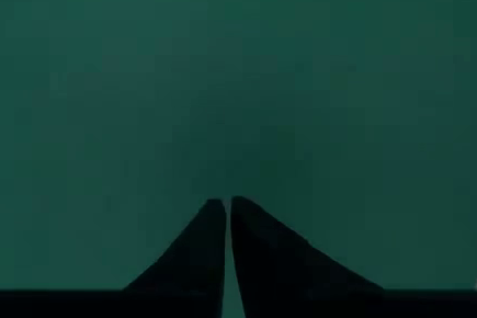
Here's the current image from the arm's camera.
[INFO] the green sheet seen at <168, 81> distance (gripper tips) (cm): 4
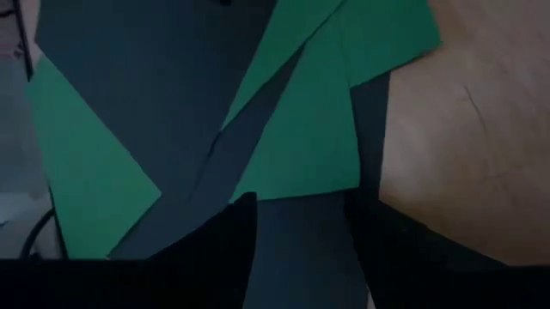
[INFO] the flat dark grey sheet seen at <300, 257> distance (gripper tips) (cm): 3
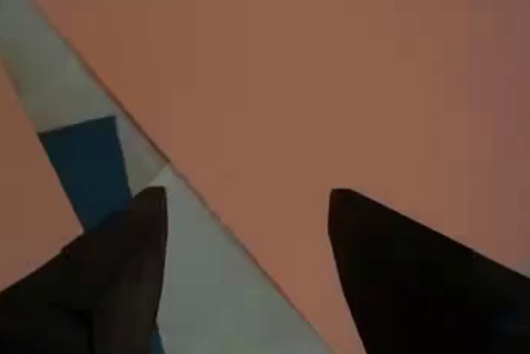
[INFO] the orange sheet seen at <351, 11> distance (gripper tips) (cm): 10
